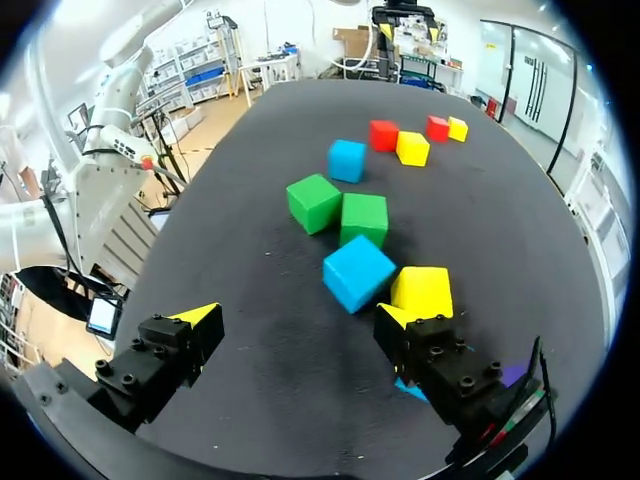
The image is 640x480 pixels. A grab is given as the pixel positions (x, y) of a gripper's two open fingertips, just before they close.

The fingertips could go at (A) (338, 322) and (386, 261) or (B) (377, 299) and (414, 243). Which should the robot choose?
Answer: A

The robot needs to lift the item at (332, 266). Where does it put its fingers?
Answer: [[315, 267], [373, 319]]

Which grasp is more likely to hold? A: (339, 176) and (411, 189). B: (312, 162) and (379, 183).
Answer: B

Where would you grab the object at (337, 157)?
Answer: [[322, 162], [373, 172]]

